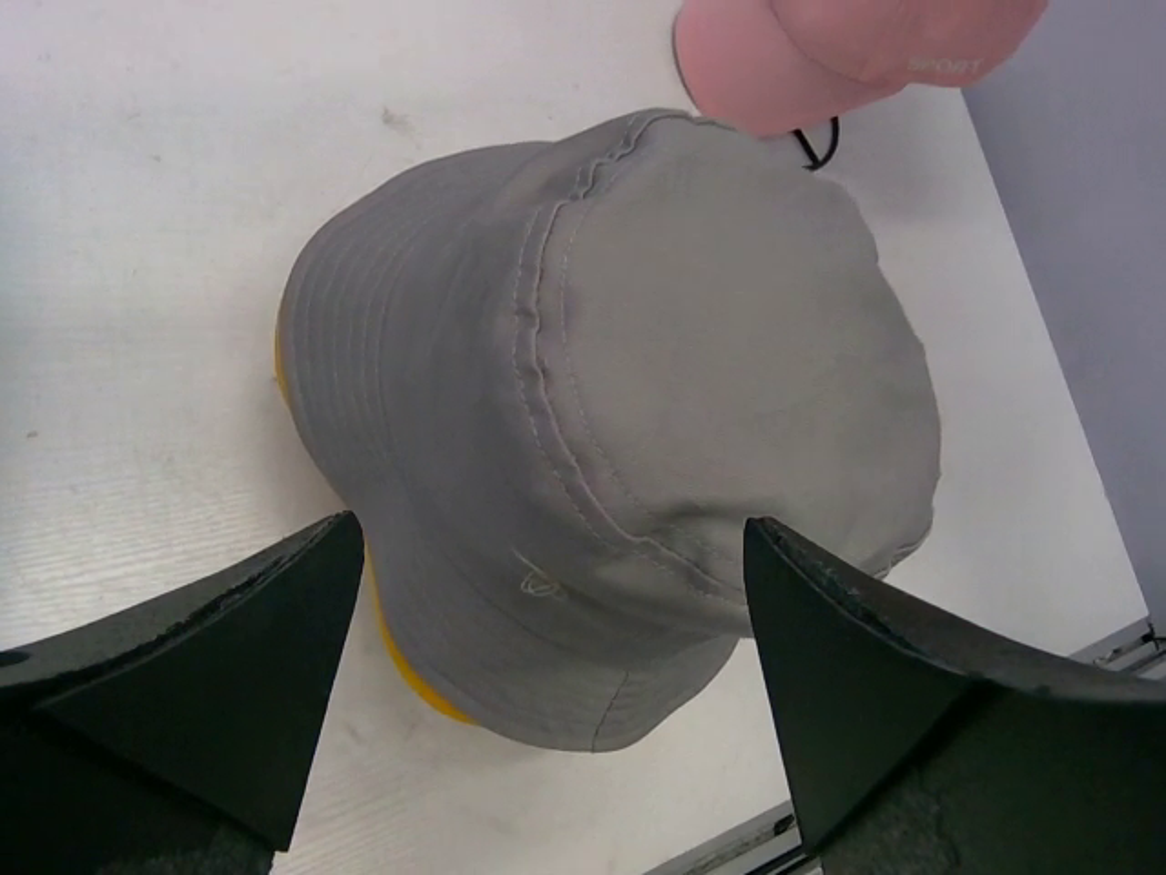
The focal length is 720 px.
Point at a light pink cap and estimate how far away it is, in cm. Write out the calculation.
Position in the image: (771, 68)
Edge pixels: (680, 68), (993, 68)
Size in pixels = 993 − 680 = 313 px
True size ≈ 21.2 cm
Distance from the camera = focal length × true size ÷ size in pixels = 720 × 21.2 ÷ 313 = 48.8 cm
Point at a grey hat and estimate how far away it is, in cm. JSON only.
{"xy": [576, 354], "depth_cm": 16.6}
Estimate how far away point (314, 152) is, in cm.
39.0
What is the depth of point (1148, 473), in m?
0.682
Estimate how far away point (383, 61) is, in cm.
42.5
